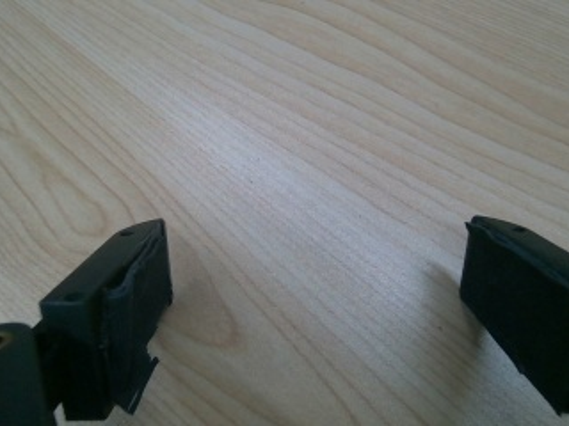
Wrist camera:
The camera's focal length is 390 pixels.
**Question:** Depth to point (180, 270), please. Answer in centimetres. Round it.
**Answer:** approx. 11 centimetres

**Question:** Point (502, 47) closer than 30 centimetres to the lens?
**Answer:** yes

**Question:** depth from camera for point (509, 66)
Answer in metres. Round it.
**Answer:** approx. 0.15 metres

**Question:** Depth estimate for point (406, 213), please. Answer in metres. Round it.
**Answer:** approx. 0.12 metres

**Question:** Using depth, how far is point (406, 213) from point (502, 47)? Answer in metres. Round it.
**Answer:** approx. 0.09 metres

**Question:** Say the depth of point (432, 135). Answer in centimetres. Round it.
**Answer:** approx. 13 centimetres

